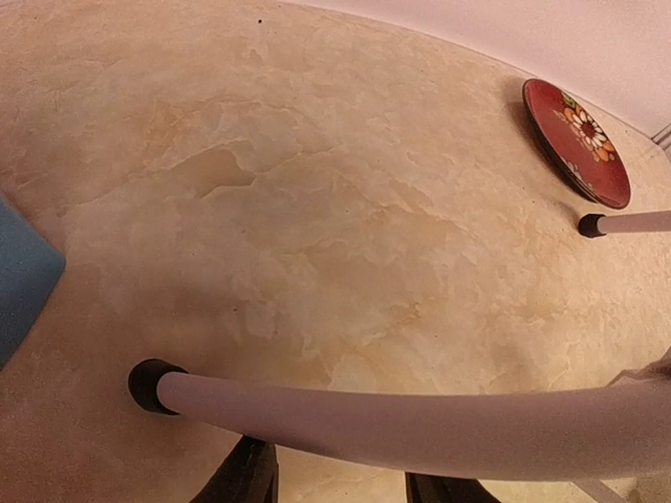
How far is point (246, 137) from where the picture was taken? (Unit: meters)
Around 0.193 meters.

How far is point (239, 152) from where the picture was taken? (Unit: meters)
Maybe 0.188 meters.

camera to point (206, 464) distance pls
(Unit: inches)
It's roughly 4.8 inches from the lens.

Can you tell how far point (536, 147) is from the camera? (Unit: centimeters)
The camera is 29.0 centimeters from point (536, 147).

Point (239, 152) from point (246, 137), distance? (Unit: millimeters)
Roughly 12 millimeters.

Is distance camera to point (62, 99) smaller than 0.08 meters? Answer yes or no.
No

